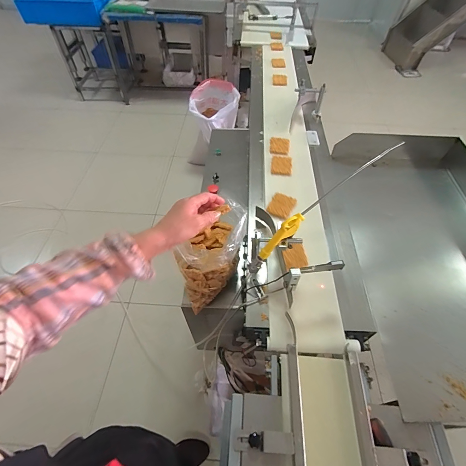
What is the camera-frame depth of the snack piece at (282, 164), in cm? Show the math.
Edges: (270, 165), (292, 165)
Actual size across the view ≈ 7.4 cm
Size in the image = 292 - 270 = 22 px
Focal length ≈ 280 px
Depth = focal length × actual size / size in the image = 280 × 7.4 / 22 = 94.2 cm
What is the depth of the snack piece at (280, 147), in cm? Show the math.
Edges: (269, 146), (289, 146)
Actual size across the view ≈ 7.4 cm
Size in the image = 289 - 269 = 20 px
Depth = focal length × actual size / size in the image = 280 × 7.4 / 20 = 103.6 cm
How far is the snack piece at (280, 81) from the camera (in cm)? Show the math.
Edges: (272, 80), (287, 80)
Actual size across the view ≈ 7.1 cm
Size in the image = 287 - 272 = 15 px
Depth = focal length × actual size / size in the image = 280 × 7.1 / 15 = 132.5 cm
